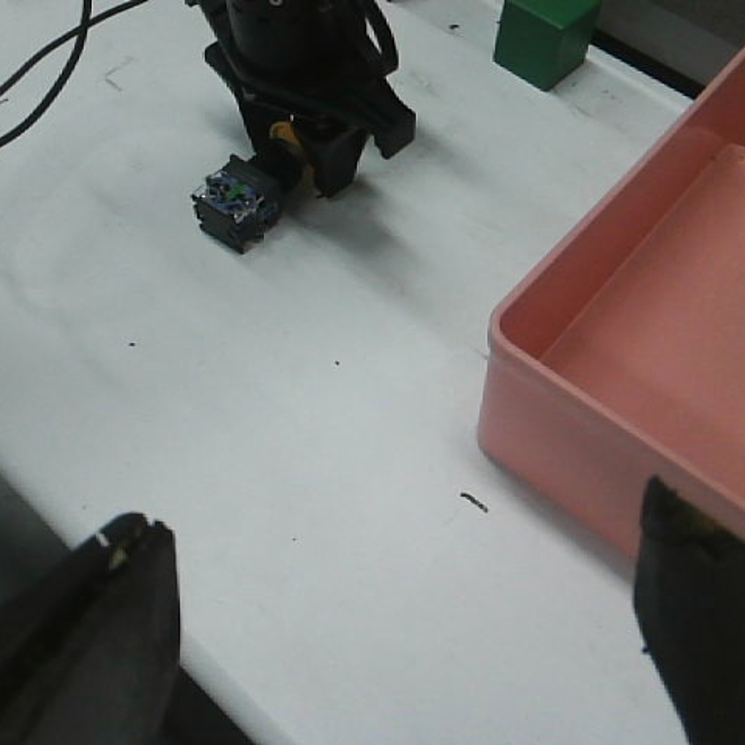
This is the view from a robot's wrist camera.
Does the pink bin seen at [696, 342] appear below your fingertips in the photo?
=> No.
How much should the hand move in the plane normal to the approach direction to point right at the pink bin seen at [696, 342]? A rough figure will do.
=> Move 6 in right and 3 in down.
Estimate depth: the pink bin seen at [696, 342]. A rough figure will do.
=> It's 17 in away.
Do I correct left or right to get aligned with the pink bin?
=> Right.
